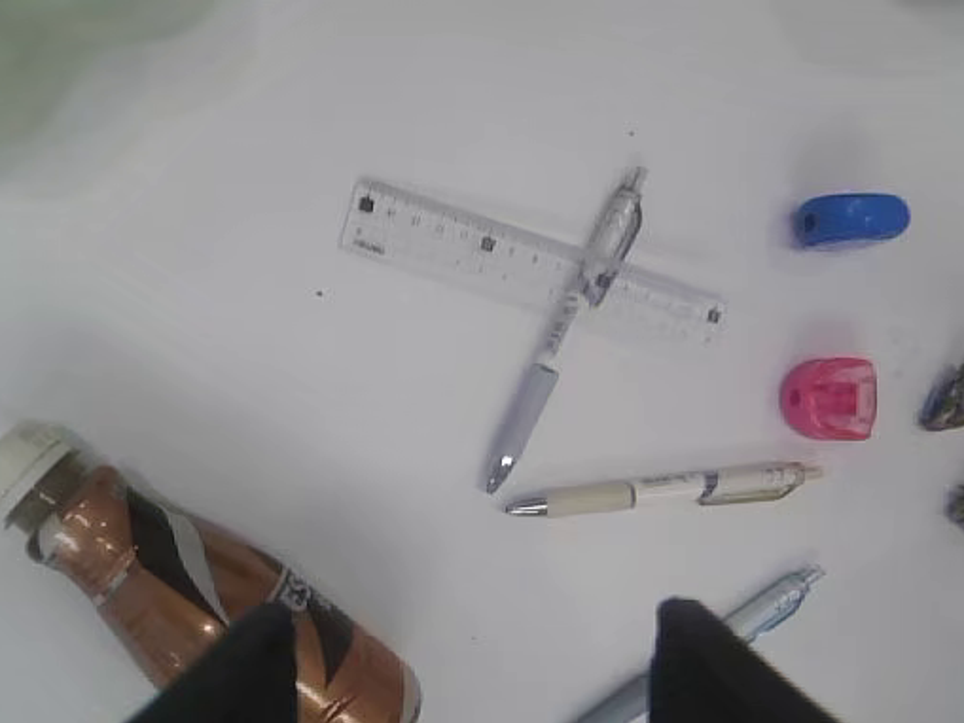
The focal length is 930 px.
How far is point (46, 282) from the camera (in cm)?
32.9
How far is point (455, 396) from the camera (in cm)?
37.3
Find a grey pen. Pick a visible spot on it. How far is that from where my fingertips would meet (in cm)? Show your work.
Where the fingertips would meet: at (475, 667), depth ~ 12.0 cm
Grey pen: at (610, 245), depth ~ 38.4 cm
Forward = object depth - fingertip depth = 38.4 - 12.0 = 26.4 cm
Right of the fingertips ~ 6.1 cm
Down from the fingertips ~ -10.5 cm
Straight-line distance = sqrt(forward**2 + right**2 + down**2) = sqrt(26.4**2 + 6.1**2 + (-10.5)**2) = 29.1 cm
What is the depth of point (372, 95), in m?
0.360
